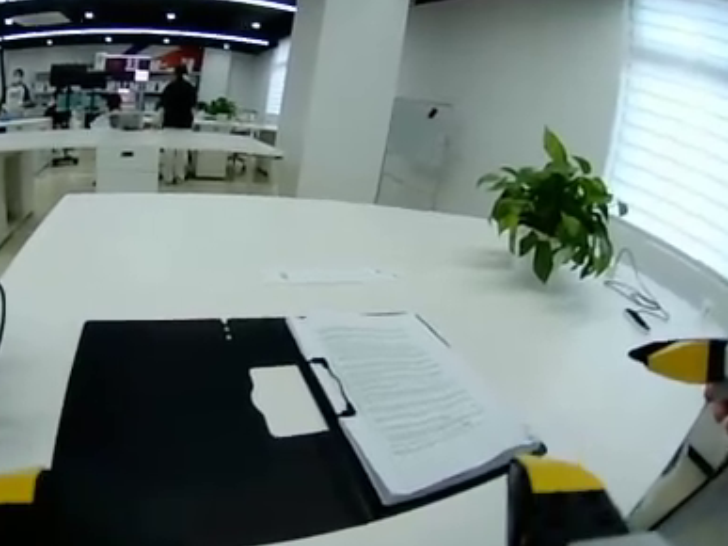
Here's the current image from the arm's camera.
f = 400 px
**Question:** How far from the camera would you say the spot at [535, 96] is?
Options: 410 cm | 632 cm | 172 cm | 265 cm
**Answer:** 265 cm

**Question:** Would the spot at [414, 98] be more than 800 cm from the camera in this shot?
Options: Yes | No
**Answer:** No

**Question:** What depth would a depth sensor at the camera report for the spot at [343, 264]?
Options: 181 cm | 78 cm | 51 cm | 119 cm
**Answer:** 78 cm

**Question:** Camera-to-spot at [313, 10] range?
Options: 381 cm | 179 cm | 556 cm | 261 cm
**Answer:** 261 cm

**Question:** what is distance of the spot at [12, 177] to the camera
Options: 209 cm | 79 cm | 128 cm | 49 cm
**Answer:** 209 cm

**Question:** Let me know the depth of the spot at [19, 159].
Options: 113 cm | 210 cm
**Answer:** 210 cm

